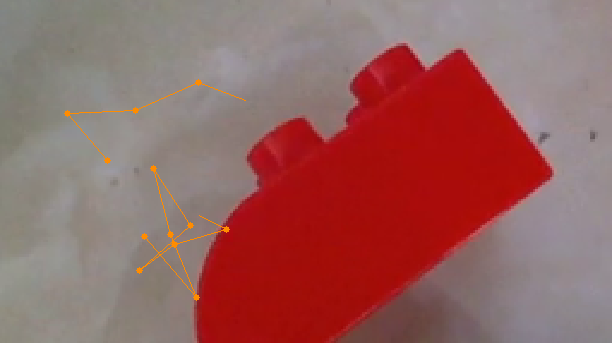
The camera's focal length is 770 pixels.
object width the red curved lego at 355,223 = 2.5 cm
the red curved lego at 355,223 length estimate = 4.4 cm
